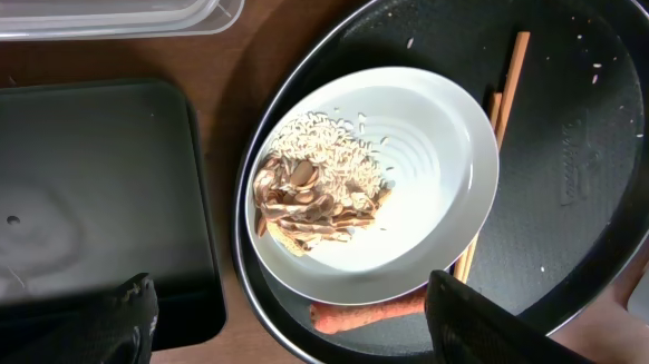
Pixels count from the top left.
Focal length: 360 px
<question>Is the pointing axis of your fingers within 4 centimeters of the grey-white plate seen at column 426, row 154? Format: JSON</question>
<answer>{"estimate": false}</answer>
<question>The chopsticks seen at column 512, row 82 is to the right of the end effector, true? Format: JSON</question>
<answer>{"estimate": true}</answer>
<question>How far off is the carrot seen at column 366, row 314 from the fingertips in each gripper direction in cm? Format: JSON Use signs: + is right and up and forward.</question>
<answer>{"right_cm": 5.8, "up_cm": -16.6, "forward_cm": 13.8}</answer>
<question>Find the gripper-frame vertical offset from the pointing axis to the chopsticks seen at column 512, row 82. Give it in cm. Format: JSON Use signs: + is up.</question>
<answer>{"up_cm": 1.1}</answer>
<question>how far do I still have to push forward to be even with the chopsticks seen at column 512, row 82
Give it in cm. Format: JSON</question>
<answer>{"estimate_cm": 18.7}</answer>
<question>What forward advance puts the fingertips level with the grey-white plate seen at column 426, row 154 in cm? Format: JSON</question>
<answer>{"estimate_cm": 17.3}</answer>
